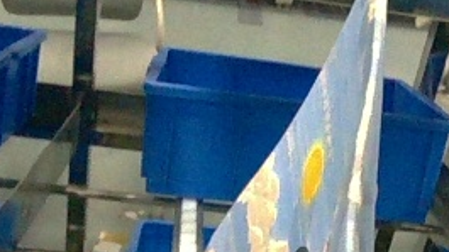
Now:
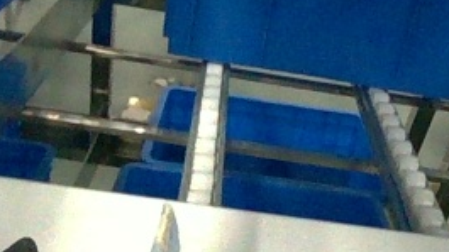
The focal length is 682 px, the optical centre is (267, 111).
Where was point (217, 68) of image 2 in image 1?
[192, 204]
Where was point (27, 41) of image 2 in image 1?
[22, 187]
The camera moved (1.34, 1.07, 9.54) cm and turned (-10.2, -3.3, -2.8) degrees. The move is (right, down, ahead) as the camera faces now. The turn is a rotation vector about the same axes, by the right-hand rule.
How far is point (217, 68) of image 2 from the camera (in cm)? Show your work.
Match in image 1: (192, 204)
Lens distortion: small
Corrected for the turn = (192, 204) rotated by (10.2, 3.3, 2.8) degrees = (231, 79)
Parallax in x = 231 − 217 = 14 px
Pixels from centre = 231 − 267 = -36 px
Depth = (focal length × move right − pixels from centre × move ahead) / parallax = (682 × 1.34 − (-36) × 9.54) / 14 = (913.88 − (-343.44)) / 14 = 1257.32 / 14 = 89.8 cm
